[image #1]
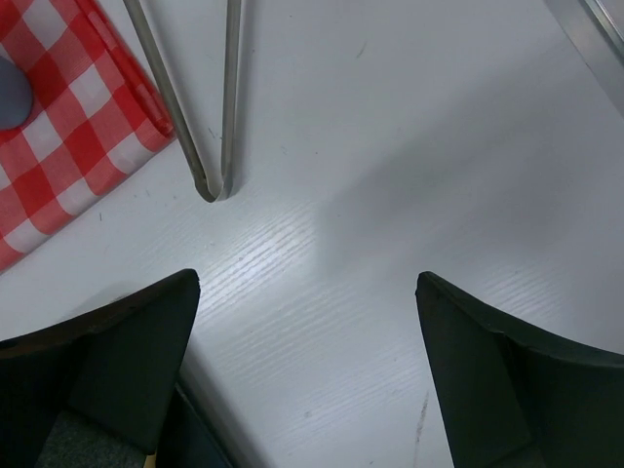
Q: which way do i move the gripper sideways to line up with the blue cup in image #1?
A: left
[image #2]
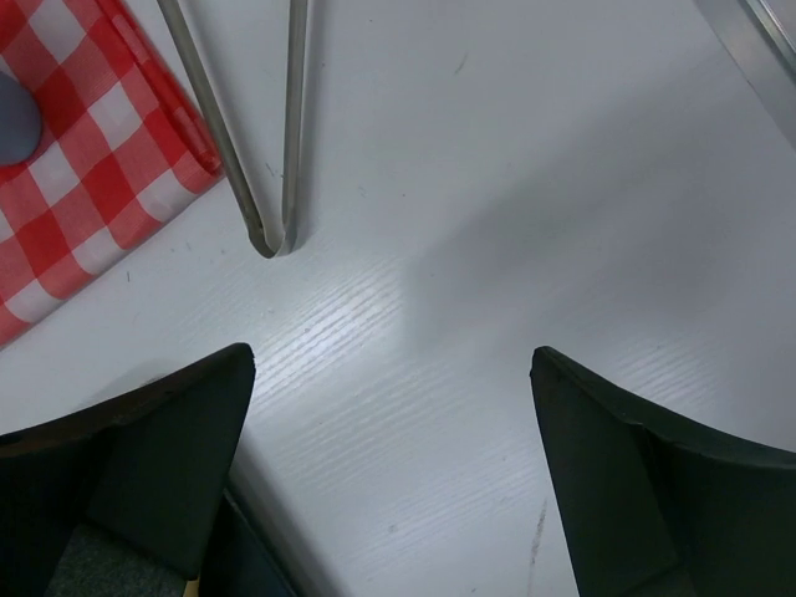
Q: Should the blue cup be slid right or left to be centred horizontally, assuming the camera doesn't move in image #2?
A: right
